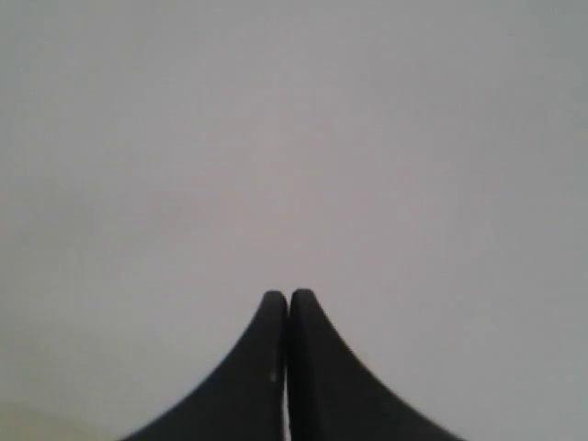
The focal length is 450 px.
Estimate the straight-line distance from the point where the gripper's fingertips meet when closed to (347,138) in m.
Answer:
0.417

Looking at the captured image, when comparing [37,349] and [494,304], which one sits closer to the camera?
[494,304]

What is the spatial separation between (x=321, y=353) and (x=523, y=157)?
485 mm

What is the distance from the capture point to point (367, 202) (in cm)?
52.3

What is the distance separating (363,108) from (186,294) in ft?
1.039

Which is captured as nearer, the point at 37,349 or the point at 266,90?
the point at 266,90

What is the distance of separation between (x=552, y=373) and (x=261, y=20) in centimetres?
52.6

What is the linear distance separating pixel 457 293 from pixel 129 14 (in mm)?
497

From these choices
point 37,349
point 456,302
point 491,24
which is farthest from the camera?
point 37,349

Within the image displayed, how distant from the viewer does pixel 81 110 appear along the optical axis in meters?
0.546

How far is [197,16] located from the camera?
0.522m

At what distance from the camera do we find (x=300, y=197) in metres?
0.534

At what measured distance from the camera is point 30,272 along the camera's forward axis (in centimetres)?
59.6

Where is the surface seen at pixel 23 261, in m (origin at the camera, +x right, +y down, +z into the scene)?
(-0.349, 0.076, 0.595)

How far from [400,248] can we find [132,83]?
368mm

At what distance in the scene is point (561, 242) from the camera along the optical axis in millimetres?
498

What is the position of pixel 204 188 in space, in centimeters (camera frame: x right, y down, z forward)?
(-10.6, -1.8, 54.9)

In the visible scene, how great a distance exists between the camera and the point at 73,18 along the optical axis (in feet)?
1.736

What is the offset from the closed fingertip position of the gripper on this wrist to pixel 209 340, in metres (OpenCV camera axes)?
(-0.107, 0.146, 0.469)

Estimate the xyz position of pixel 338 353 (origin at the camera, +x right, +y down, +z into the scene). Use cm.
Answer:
(0.9, 2.8, 8.6)

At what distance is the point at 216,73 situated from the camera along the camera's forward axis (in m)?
0.529

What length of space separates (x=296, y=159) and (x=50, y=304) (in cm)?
38.0

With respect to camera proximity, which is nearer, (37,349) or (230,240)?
(230,240)

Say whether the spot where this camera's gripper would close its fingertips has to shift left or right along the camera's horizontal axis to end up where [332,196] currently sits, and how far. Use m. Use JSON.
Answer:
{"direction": "right", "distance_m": 0.048}

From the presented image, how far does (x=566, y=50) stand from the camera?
48.2 cm

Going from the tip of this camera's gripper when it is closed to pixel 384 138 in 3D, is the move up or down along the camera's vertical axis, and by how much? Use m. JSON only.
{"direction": "up", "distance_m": 0.106}

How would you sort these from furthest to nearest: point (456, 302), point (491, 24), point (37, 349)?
point (37, 349)
point (456, 302)
point (491, 24)
